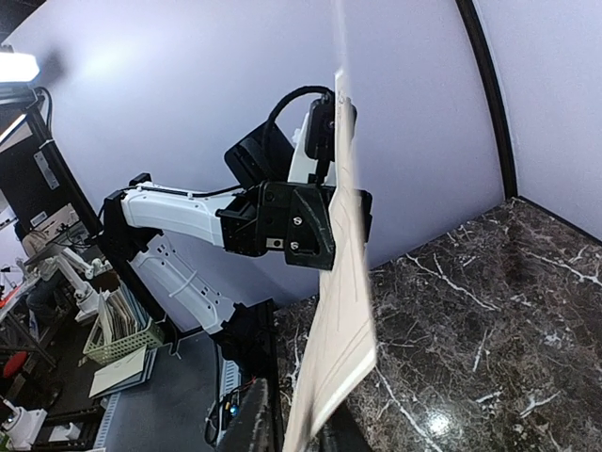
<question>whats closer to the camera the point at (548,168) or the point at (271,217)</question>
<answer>point at (271,217)</answer>
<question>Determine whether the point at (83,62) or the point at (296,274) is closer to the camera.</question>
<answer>point at (83,62)</answer>
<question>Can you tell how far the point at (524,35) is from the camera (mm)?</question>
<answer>459</answer>
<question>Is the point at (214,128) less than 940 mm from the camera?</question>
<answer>Yes.</answer>
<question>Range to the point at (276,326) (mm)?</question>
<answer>718</answer>
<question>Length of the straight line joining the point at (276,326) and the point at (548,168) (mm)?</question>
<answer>742</answer>
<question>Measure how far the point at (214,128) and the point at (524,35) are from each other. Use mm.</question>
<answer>684</answer>
